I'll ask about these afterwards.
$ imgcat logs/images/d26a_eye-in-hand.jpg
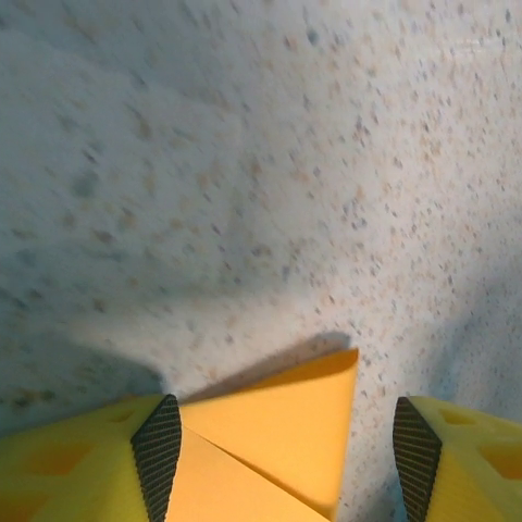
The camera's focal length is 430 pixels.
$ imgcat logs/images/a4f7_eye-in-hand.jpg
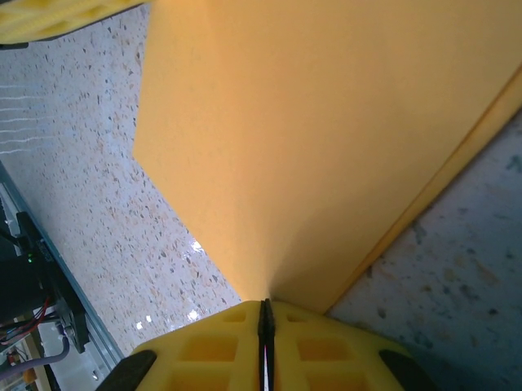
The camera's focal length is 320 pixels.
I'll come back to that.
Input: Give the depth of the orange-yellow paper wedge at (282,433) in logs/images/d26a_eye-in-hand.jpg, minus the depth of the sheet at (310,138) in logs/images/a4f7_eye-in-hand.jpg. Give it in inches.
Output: 2.0 inches
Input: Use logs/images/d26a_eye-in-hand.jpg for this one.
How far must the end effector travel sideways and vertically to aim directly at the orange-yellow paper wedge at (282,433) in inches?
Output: left: 0.0 inches and down: 1.0 inches
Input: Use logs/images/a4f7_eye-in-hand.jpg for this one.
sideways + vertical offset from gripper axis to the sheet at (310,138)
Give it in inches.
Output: right: 0.4 inches and up: 2.1 inches
